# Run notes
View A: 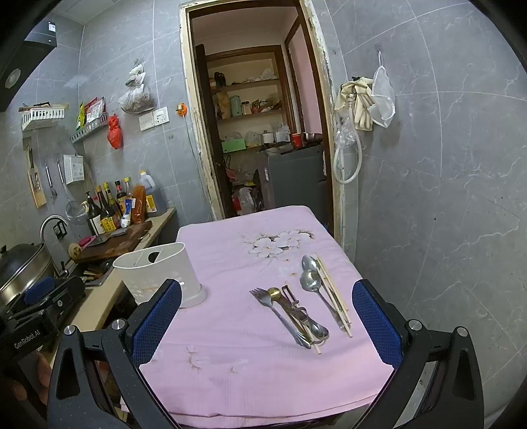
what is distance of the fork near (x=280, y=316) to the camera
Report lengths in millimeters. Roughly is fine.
334 mm
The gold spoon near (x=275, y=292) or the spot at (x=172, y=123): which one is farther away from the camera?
the spot at (x=172, y=123)
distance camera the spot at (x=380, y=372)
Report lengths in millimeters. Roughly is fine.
191 mm
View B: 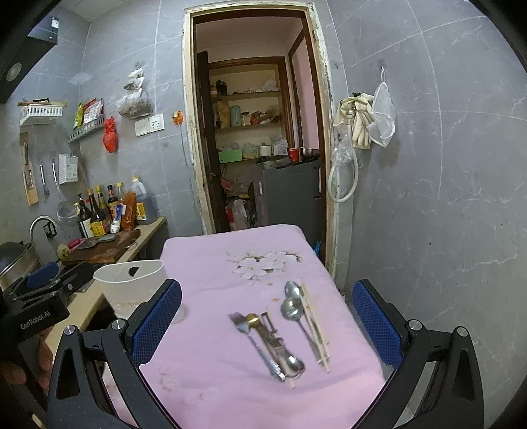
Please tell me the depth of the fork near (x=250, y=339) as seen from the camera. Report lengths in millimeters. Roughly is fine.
316 mm
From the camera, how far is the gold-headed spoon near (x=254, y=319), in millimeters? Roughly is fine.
350 mm
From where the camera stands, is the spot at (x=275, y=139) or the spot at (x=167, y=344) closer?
the spot at (x=167, y=344)
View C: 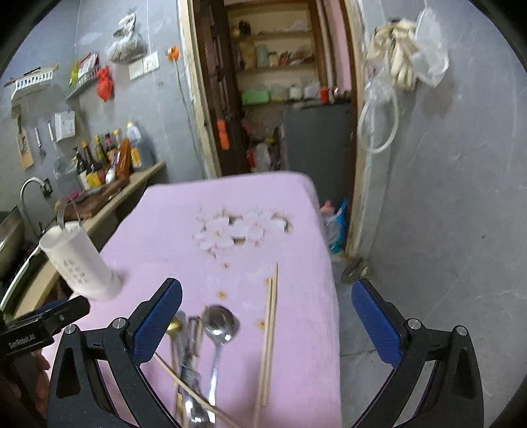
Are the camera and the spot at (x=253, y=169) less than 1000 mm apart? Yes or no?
no
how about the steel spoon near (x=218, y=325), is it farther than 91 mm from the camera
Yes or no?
yes
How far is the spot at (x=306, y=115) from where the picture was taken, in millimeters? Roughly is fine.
1039 mm
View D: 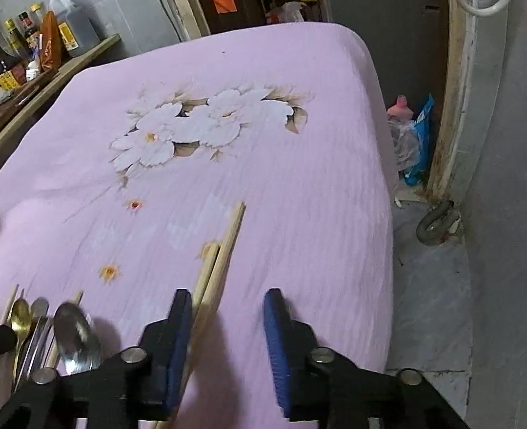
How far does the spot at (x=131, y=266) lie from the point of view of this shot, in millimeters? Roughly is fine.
159 mm
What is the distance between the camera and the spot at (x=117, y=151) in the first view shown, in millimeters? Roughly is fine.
872 mm
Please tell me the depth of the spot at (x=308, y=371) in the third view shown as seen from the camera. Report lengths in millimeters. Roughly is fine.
161 mm
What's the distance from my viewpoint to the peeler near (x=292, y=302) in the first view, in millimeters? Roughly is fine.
364 mm
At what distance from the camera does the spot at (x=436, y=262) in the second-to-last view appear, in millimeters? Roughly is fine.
467 mm
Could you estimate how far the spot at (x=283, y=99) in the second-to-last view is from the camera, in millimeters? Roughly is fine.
1723 mm
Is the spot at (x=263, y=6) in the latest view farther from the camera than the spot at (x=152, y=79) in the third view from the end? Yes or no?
yes
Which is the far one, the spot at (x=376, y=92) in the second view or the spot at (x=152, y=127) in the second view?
the spot at (x=152, y=127) in the second view
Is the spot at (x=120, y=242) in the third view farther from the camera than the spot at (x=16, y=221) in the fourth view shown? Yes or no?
yes
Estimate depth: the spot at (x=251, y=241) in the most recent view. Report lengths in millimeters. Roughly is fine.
154 mm
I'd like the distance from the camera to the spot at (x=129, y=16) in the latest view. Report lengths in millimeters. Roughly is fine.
652 mm
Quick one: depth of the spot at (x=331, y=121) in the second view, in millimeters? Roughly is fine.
945 mm
